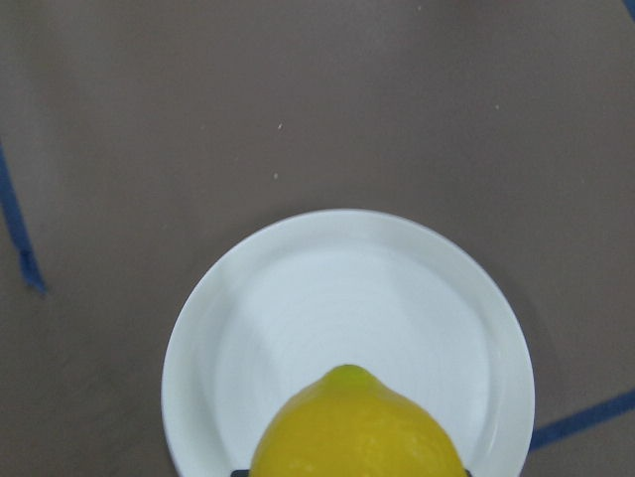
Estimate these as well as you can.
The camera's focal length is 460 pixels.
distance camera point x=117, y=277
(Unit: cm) 25.4 cm
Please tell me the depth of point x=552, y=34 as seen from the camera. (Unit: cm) 27.9 cm
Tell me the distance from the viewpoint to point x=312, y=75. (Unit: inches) 10.8 in
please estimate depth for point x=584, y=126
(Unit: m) 0.269 m
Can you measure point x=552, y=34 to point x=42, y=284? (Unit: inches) 13.0 in
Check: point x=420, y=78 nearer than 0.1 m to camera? no
